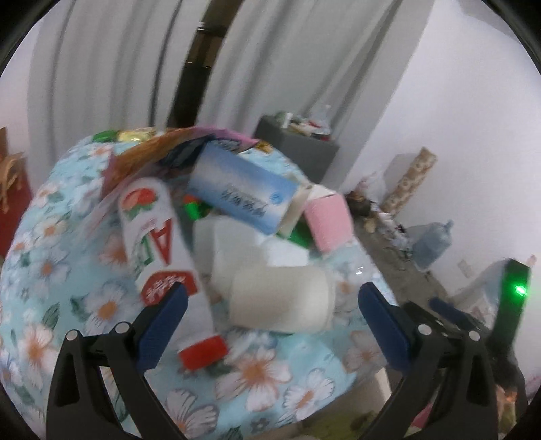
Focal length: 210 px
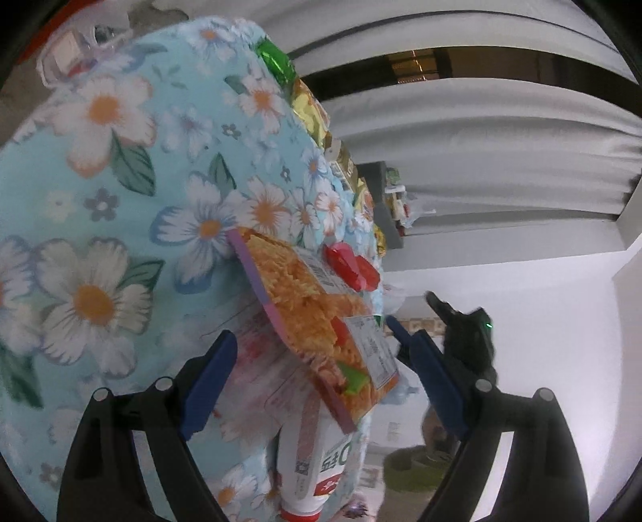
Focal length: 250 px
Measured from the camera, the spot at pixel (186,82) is 11.2cm away.
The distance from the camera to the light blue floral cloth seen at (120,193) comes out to 8.7cm.
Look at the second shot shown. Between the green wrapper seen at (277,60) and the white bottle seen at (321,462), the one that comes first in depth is the white bottle.
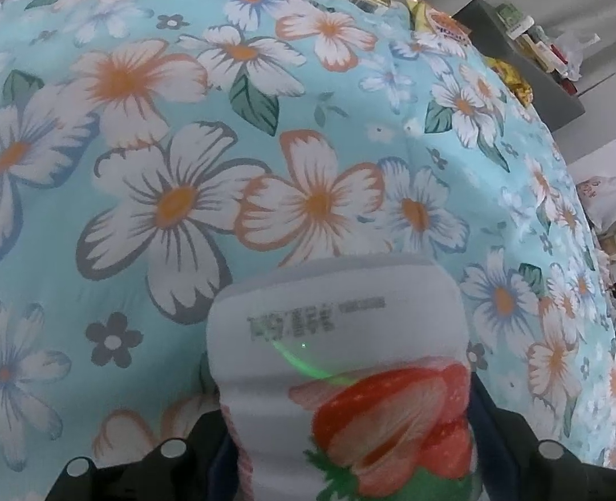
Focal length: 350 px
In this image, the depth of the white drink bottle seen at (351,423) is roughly 5.3cm.
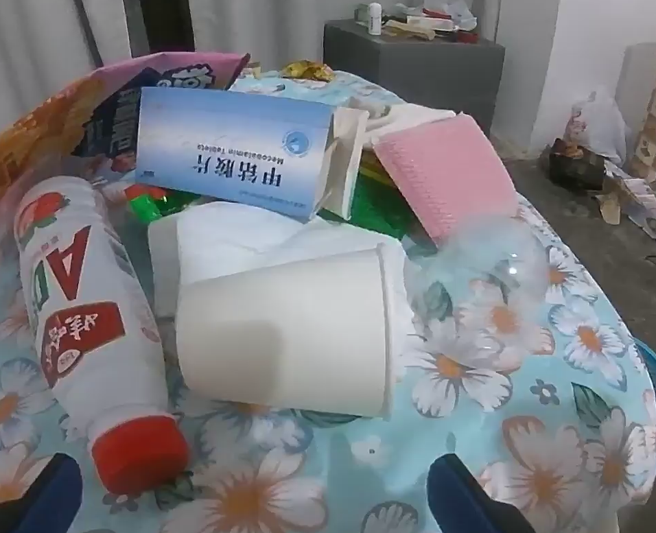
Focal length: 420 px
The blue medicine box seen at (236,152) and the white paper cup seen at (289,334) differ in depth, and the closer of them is the white paper cup.
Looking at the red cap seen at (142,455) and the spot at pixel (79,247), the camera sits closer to the red cap seen at (142,455).
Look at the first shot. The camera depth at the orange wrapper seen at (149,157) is 19.0cm.
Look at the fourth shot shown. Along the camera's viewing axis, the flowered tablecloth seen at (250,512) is 14.3cm out.
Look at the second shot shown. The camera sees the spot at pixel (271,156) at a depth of 19.8cm.
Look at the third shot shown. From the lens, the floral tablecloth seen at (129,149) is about 11.7cm away.
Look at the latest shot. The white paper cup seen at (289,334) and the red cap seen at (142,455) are 7.1cm apart.
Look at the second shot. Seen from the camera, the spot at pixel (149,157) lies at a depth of 9.9cm.
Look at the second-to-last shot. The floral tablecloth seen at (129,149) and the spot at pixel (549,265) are 26.0cm apart.
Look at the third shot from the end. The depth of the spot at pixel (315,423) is 15.1cm.
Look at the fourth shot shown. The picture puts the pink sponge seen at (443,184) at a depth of 26.1cm.
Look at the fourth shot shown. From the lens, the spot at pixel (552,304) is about 25.1cm away.
